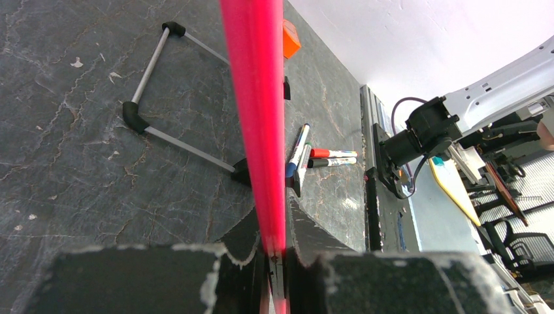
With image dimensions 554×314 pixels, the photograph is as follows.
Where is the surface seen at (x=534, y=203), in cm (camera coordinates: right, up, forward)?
(268.8, -47.5, 298.6)

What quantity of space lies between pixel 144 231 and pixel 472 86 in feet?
1.799

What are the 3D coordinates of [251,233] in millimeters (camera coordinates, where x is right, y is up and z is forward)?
(-10, -24, 90)

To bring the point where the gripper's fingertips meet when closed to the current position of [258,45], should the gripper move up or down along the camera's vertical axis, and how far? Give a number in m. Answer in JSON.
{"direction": "up", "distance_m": 0.036}

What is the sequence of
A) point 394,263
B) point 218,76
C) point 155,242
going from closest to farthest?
point 394,263 < point 155,242 < point 218,76

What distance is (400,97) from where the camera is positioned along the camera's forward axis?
0.844 metres

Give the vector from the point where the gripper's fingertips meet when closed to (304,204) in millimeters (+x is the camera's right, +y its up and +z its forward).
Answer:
(28, -33, 169)

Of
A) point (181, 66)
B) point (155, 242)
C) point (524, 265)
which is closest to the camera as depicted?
point (155, 242)

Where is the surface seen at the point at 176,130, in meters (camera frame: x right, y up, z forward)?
(-0.090, 0.024, 0.241)

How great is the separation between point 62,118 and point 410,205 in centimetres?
56.9

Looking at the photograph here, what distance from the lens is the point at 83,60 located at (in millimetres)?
210

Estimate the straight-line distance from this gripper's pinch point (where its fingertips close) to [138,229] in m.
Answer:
0.097

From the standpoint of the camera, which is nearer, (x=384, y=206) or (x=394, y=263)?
(x=394, y=263)

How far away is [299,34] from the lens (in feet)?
2.026

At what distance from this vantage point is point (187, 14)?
340mm

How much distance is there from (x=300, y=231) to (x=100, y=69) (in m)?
0.214

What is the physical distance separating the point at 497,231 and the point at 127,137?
3745mm

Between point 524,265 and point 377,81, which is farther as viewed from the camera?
point 524,265

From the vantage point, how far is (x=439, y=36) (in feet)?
2.377

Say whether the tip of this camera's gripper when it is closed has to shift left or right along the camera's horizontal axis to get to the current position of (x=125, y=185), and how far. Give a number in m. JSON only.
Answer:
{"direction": "left", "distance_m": 0.102}

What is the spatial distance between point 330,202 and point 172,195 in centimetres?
21.1

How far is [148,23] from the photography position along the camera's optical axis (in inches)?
11.11

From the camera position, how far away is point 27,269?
134mm

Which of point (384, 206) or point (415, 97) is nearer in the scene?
point (384, 206)

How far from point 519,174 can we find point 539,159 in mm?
261

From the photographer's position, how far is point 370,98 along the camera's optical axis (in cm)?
77.9

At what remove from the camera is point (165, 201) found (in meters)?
0.202
